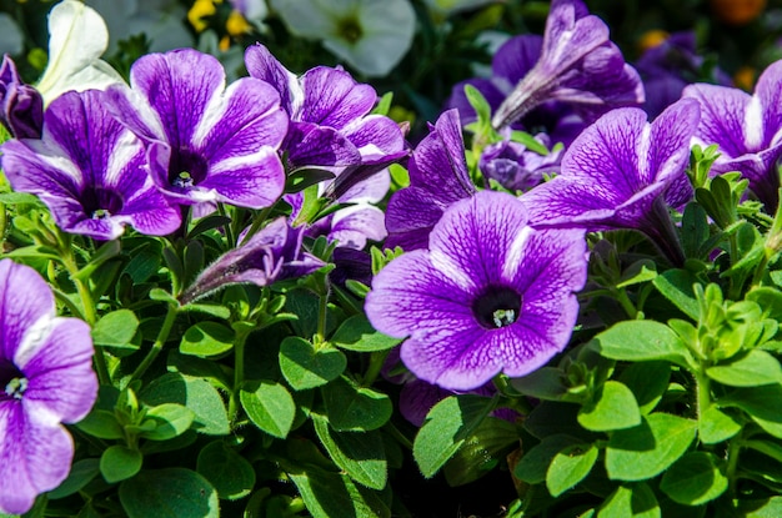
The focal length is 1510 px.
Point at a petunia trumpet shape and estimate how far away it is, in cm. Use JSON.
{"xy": [481, 293], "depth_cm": 41.8}
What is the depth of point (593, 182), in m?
0.430
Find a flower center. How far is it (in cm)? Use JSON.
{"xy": [497, 307], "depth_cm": 42.0}
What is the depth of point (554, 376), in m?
0.407
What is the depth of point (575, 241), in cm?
40.0
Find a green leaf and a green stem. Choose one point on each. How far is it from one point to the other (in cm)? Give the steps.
Green leaf: at (642, 343), depth ≈ 39.9 cm
Green stem: at (237, 372), depth ≈ 42.7 cm
Gap in the image plane ≈ 11.0 cm
Depth gap = 42.7 − 39.9 = 2.8 cm
Straight-line distance = √(gap in the image plane² + depth gap²) = √(11.0² + 2.8²) = 11.4 cm
